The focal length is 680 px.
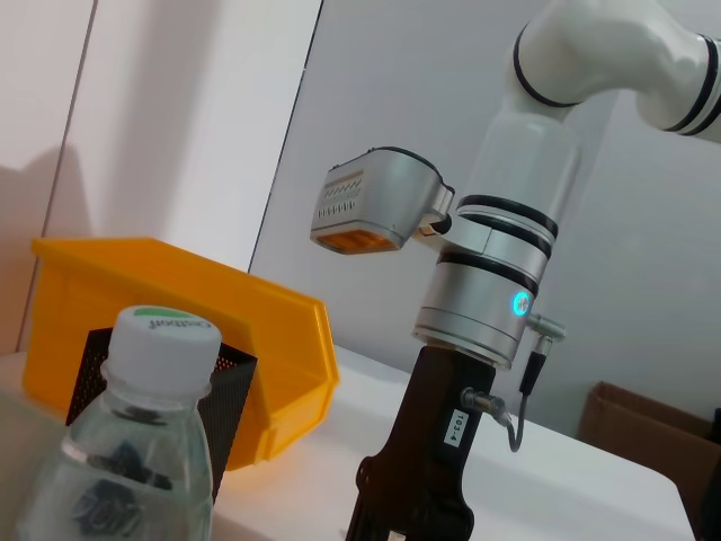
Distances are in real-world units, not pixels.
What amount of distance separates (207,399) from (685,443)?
241.8cm

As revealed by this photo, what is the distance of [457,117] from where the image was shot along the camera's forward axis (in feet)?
2.91

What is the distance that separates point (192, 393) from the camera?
0.21m

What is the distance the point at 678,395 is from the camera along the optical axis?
2.67m

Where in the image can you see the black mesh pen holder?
(231, 389)

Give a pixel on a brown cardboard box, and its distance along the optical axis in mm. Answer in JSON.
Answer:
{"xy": [642, 433], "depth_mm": 2452}

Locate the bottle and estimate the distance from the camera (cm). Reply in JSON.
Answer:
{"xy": [141, 452], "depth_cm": 20.0}

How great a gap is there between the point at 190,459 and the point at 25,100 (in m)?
0.41

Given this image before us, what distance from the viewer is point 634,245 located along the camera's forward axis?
2657mm

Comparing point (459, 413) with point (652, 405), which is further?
point (652, 405)

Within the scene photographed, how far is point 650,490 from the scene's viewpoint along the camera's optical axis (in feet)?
2.38

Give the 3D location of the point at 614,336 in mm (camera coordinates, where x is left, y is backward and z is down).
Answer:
(-1024, -2712, 245)

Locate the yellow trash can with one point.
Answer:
[193,298]

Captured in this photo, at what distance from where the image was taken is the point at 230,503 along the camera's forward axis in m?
0.46

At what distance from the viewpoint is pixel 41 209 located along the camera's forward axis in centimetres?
56.7

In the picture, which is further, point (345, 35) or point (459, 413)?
point (345, 35)

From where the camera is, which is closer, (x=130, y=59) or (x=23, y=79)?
(x=23, y=79)

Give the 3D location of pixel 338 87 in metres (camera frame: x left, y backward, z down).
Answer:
(0.020, -0.924, -0.251)

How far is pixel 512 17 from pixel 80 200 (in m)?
0.57

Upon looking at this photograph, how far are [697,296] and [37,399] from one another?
2.60 metres

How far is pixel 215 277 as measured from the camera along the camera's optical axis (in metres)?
0.59
